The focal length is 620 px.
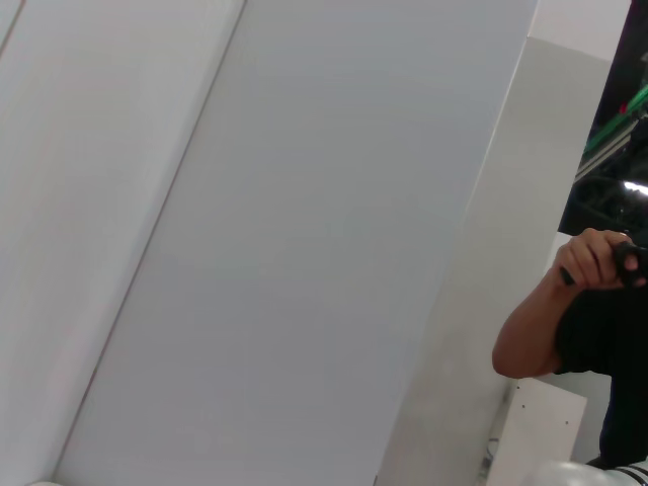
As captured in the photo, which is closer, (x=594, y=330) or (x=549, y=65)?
(x=594, y=330)

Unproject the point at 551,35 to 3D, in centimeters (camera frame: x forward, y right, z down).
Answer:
(154.3, 57.9, -52.1)

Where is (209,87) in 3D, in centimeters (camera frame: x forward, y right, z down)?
(80.7, -14.1, -20.6)

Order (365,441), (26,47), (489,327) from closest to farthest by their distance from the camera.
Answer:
(26,47) < (365,441) < (489,327)

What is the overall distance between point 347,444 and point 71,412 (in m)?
0.35

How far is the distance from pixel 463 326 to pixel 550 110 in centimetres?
57.3

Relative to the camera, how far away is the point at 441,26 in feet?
2.55

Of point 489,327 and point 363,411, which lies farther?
point 489,327

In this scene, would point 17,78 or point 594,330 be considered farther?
point 594,330

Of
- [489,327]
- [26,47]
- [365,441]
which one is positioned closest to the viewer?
[26,47]

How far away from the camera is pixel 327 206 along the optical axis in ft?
2.56

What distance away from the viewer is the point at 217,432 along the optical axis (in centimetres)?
77.4

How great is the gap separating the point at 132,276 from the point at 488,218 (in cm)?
98.5

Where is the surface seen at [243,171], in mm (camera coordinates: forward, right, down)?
(794, -95, -96)

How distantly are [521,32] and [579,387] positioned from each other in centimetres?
110.1

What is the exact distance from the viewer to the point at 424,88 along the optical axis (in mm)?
776

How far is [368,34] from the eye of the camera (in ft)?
2.58

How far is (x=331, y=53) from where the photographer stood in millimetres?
789

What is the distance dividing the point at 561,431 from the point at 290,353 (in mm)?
1003

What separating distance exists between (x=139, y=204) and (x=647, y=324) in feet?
2.30

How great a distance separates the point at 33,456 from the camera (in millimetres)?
732

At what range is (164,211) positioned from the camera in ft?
2.62

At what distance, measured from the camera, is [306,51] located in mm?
793
